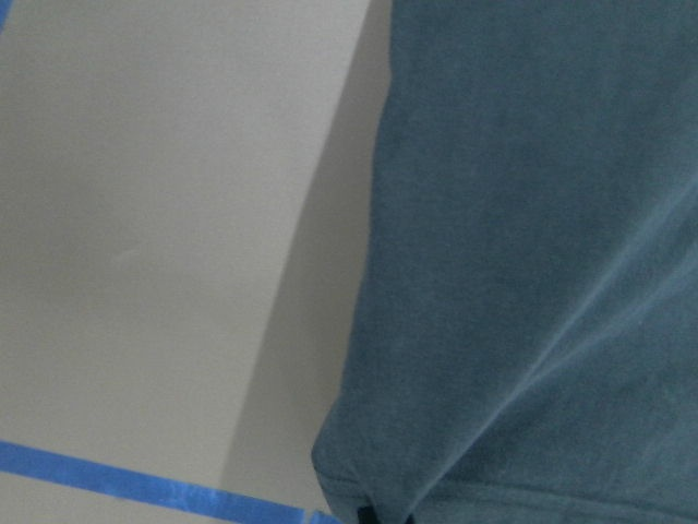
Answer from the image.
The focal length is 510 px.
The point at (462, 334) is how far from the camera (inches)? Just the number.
6.5
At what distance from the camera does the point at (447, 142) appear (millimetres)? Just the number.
179
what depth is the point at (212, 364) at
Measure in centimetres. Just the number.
18.5
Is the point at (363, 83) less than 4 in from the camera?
No
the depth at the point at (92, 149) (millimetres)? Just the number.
175
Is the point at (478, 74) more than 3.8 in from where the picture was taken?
Yes
